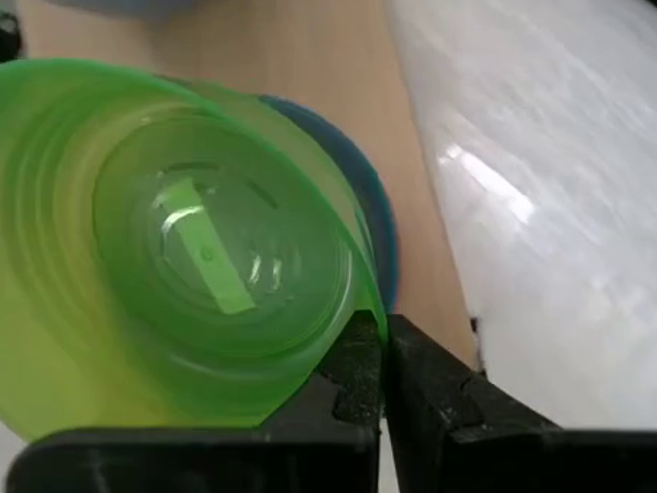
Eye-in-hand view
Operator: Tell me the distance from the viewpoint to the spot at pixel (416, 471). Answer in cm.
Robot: About 7.2 cm.
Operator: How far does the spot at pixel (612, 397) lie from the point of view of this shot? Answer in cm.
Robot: 31.0 cm, roughly.
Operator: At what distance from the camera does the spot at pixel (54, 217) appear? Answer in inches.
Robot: About 5.4 in from the camera.
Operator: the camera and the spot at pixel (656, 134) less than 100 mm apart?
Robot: Nope
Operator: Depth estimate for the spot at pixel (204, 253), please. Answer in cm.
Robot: 14.0 cm.
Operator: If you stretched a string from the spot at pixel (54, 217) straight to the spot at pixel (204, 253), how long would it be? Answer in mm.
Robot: That's roughly 46 mm.
